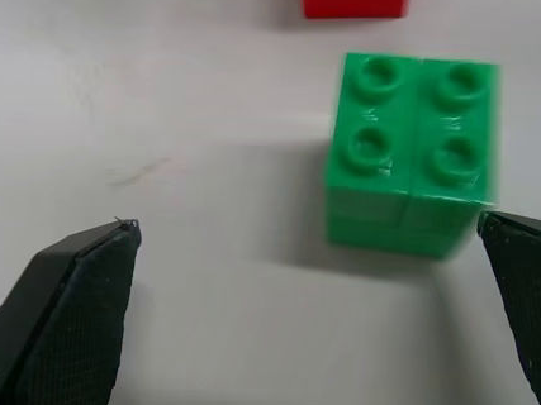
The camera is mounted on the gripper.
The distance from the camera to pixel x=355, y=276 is 12.3 centimeters.
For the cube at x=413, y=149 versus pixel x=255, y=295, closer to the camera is the cube at x=413, y=149.
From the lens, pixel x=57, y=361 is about 6.4 centimeters away.
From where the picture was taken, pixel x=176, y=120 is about 14.9 centimeters away.
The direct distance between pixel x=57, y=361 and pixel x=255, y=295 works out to 6.6 centimeters.
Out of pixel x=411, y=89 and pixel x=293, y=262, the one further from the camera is pixel x=293, y=262.
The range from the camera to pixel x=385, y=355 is 11.6 centimeters.
